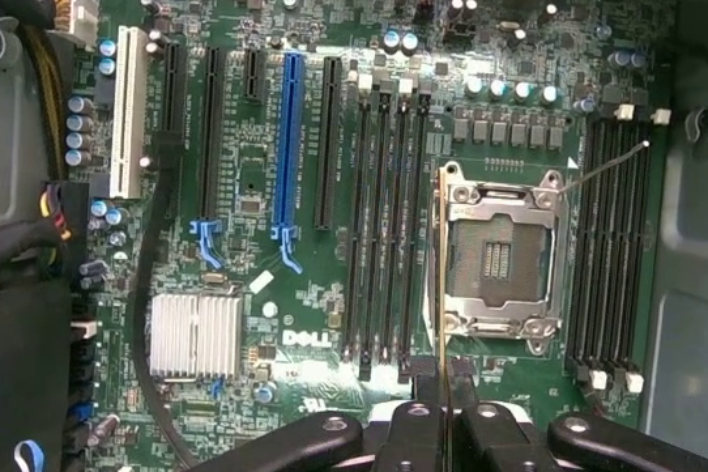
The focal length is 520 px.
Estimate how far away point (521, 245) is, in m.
0.28
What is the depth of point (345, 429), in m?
0.10
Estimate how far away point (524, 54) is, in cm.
28.0
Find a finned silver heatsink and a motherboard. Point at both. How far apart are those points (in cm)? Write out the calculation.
Finned silver heatsink: at (195, 330), depth ≈ 27.0 cm
Motherboard: at (323, 101), depth ≈ 27.1 cm
Difference in the image plane ≈ 13.8 cm
Depth difference = 27.1 - 27.0 = 0.1 cm
Total distance = √(difference in the image plane² + depth difference²) = √(13.8² + 0.1²) = 13.8 cm
